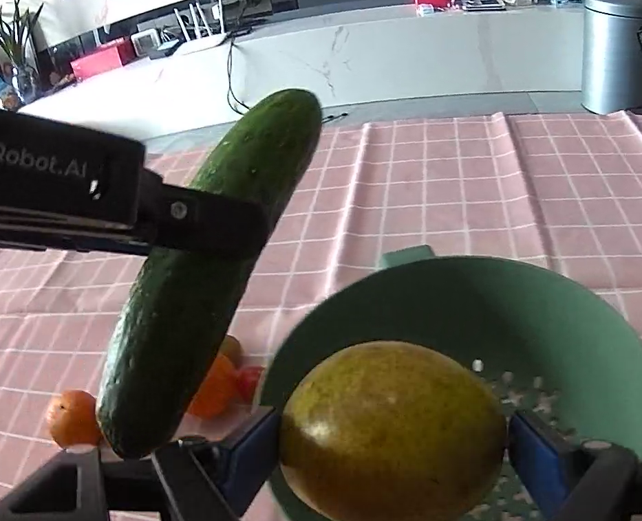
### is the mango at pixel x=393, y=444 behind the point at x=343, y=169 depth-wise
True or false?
false

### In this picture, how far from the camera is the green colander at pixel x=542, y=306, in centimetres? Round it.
28 centimetres

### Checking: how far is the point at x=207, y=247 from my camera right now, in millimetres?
132 millimetres

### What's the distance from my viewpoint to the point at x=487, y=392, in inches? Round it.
5 inches

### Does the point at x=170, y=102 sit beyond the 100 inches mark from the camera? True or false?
false

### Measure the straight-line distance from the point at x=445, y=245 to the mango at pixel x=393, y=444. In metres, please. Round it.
0.35 metres

